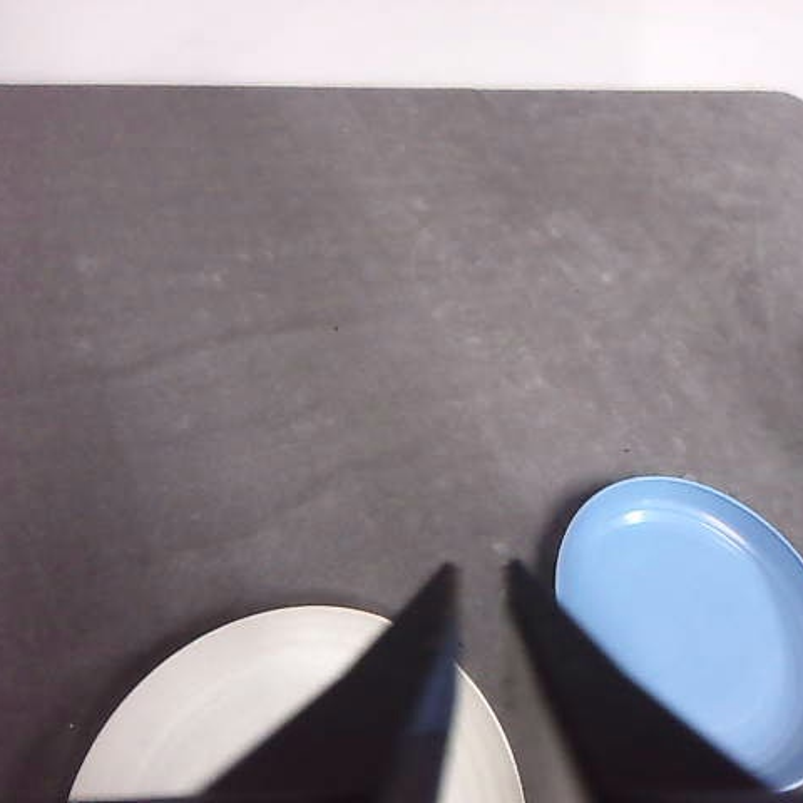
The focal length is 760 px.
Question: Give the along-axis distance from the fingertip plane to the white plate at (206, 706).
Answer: Around 19.1 centimeters forward.

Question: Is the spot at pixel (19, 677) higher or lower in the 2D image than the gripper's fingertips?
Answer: In the 2D image, the spot at pixel (19, 677) appears lower than the gripper's fingertips.

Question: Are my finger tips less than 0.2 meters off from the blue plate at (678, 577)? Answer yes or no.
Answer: No

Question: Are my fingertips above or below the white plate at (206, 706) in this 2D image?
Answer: In the 2D image, the fingertips are above the white plate at (206, 706).

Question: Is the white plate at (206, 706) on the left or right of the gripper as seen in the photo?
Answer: Left!

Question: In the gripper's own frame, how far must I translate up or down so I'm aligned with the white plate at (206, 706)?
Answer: Shift 19.8 centimeters down.

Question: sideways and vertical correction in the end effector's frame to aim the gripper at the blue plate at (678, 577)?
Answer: Move 12.7 centimeters right and 21.4 centimeters down.

